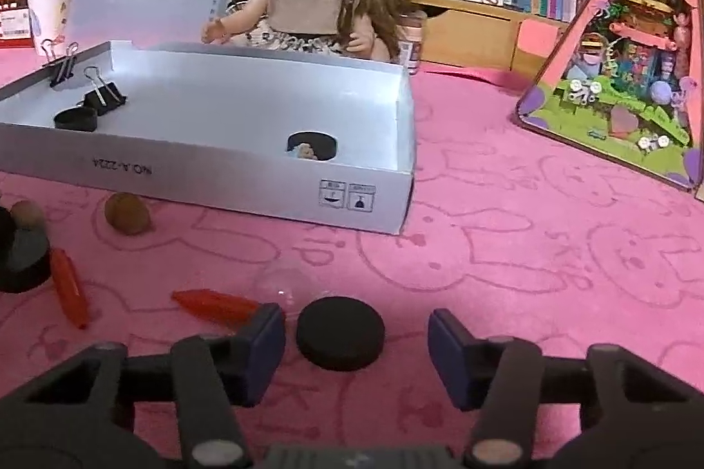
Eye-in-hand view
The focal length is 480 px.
The black disc is where the pink cloth @ (558, 253) has to end up. Which way does it move, left or right? Answer in JSON. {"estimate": "left"}
Based on the image, is the black disc less than 0.02 m across? Answer in JSON. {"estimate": false}
To place the pink cloth @ (558, 253) at the black disc, would a person move it down or up in the picture? Answer in JSON. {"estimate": "down"}
